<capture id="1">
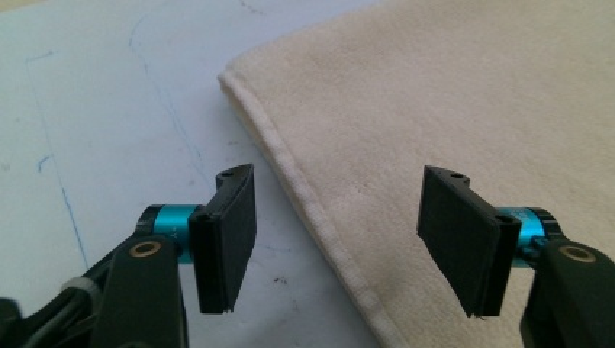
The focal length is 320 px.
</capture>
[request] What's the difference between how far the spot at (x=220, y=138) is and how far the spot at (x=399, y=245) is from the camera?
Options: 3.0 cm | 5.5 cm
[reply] 3.0 cm
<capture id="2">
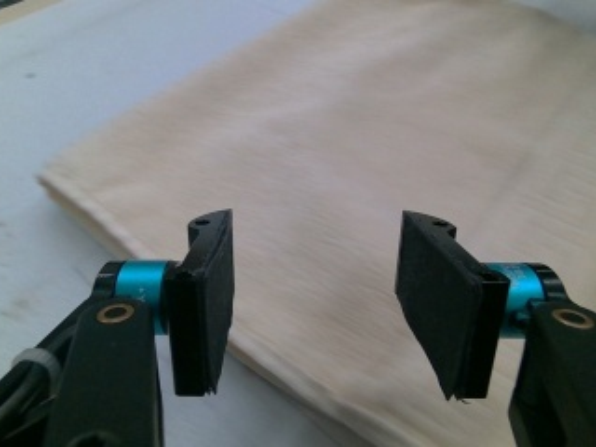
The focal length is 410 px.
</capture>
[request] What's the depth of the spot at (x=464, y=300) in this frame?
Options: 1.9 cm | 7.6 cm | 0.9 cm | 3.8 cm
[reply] 7.6 cm
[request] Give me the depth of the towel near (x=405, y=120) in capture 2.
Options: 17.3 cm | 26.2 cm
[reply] 26.2 cm
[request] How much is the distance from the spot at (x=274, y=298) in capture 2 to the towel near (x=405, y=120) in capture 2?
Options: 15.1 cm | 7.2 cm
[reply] 15.1 cm
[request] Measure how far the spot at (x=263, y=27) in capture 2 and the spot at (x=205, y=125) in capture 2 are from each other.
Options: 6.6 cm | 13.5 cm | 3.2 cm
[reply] 13.5 cm
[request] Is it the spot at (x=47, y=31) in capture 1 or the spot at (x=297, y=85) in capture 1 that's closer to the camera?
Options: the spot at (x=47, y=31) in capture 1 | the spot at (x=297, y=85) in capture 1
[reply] the spot at (x=297, y=85) in capture 1
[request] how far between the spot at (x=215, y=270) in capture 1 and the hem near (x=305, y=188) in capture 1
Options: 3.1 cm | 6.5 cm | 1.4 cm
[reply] 6.5 cm
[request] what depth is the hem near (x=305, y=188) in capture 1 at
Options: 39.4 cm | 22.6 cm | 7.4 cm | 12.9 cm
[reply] 12.9 cm
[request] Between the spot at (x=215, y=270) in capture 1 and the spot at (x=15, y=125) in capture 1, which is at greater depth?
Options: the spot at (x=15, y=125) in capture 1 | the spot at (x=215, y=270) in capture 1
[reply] the spot at (x=15, y=125) in capture 1
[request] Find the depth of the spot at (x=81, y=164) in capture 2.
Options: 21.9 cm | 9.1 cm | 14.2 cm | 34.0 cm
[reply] 21.9 cm
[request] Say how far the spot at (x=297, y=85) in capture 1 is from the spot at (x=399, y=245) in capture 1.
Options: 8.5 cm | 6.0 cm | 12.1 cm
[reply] 8.5 cm
